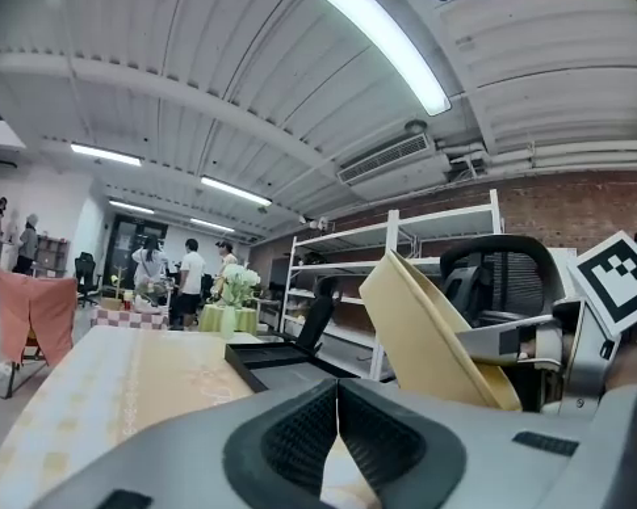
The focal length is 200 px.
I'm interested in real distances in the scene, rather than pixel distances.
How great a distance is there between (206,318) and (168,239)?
4.376 metres

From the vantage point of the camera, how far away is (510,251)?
282 mm

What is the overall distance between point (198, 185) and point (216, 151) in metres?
1.160

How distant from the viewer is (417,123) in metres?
1.422

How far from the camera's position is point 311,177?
3.248 metres

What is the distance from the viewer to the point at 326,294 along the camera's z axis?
1215 millimetres

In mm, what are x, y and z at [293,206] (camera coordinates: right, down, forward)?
(-558, -1074, 4435)

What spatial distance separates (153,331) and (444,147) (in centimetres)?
285.8

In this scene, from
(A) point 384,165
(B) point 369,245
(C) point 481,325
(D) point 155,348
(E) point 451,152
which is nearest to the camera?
(C) point 481,325

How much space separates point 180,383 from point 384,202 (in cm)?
299.9

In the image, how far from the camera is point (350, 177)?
8.523 ft

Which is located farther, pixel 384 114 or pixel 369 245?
pixel 369 245

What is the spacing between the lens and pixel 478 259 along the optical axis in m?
0.337

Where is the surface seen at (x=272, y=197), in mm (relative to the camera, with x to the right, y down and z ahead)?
(-907, -1136, 3891)

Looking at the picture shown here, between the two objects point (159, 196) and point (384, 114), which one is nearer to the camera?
point (384, 114)

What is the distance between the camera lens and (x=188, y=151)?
2.769m

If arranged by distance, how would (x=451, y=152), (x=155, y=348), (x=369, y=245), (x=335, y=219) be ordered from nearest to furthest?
(x=155, y=348) < (x=451, y=152) < (x=369, y=245) < (x=335, y=219)

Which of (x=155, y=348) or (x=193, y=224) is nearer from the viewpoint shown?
(x=155, y=348)

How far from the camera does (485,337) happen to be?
0.397ft

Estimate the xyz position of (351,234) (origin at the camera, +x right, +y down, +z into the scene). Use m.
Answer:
(0.412, -0.262, 2.494)

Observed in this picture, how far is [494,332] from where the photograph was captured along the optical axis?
0.116 m

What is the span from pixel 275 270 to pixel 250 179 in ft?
6.247

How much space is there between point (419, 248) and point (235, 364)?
238.2 cm
